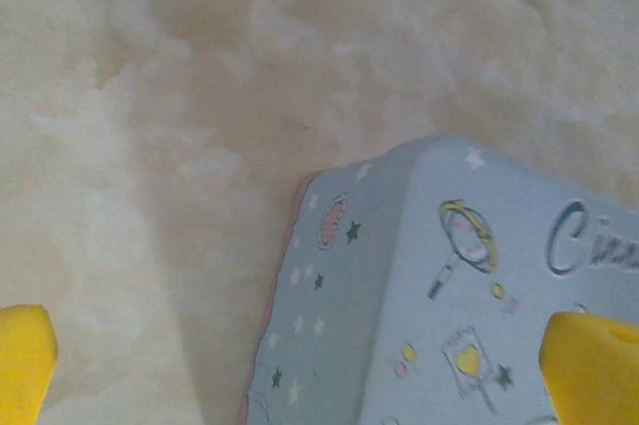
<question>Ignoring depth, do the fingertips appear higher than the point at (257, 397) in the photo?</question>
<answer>yes</answer>
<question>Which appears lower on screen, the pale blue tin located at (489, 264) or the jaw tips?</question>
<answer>the jaw tips</answer>
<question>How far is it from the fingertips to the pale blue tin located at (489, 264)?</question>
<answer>6.0 cm</answer>
